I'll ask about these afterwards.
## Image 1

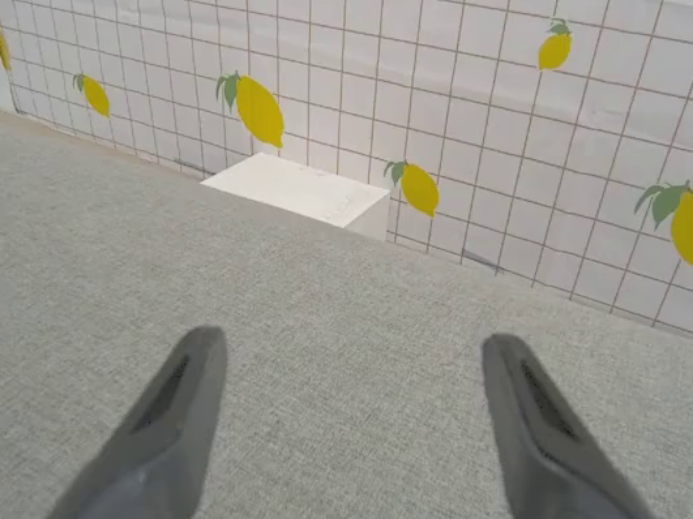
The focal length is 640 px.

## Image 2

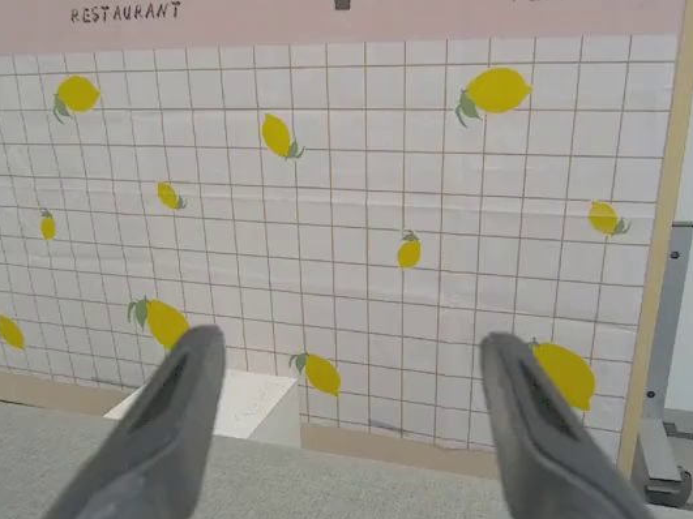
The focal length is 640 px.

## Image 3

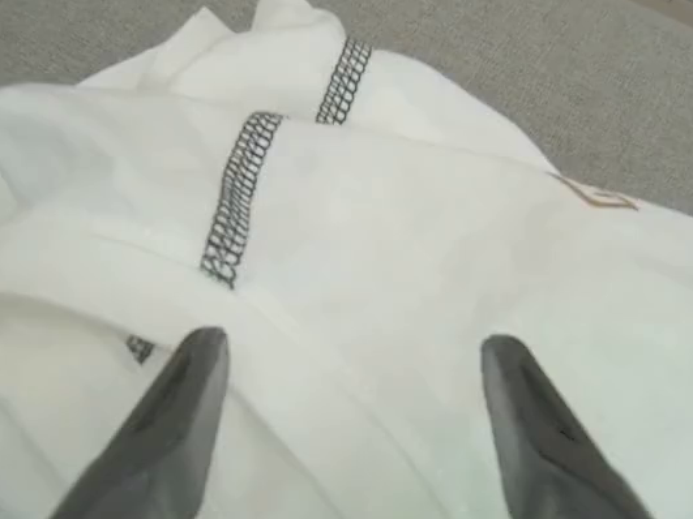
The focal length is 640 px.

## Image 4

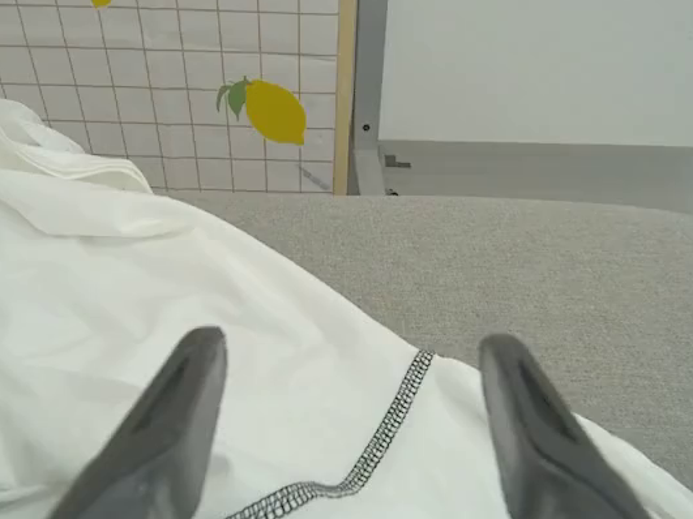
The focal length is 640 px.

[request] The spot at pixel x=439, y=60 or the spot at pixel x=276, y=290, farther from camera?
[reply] spot at pixel x=439, y=60
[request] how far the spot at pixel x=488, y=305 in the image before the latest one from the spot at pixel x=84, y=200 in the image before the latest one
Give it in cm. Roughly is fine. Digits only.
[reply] 9
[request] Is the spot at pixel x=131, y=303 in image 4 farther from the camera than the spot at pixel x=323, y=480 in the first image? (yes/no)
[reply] Yes
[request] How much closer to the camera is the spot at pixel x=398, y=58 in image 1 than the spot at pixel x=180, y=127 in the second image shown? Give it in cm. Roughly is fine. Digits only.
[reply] 12
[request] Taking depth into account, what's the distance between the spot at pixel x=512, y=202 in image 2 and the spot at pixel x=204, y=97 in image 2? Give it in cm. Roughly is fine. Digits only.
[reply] 43
